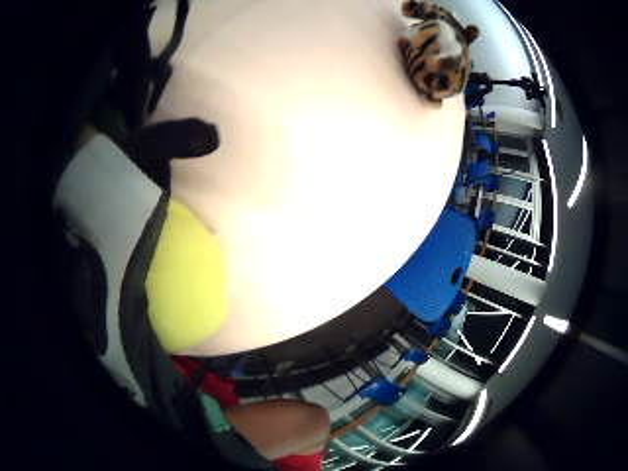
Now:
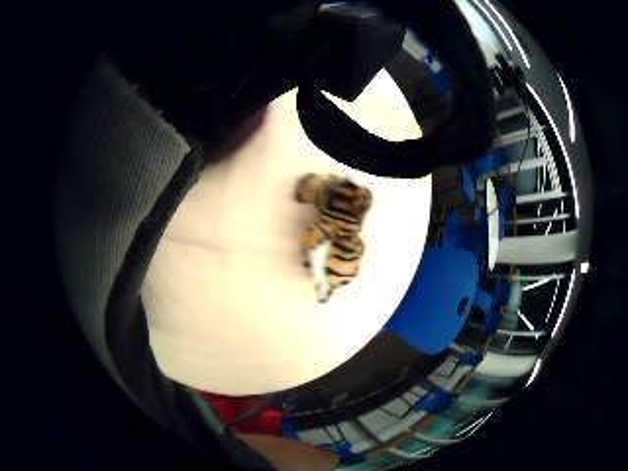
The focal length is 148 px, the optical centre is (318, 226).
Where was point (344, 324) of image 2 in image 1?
[414, 191]
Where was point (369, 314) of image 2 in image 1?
[429, 203]
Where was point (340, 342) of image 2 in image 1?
[401, 225]
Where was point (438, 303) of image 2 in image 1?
[445, 258]
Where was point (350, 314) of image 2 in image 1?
[421, 180]
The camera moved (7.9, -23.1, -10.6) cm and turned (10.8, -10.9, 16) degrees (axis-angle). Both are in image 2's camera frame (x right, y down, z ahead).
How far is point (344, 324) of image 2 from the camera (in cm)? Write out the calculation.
Match in image 1: (414, 191)
Lens distortion: too large to triangulate
Estimated depth ≈ 24.3 cm
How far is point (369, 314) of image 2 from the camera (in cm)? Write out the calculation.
Match in image 1: (429, 203)
Lens distortion: too large to triangulate
Estimated depth ≈ 26.5 cm
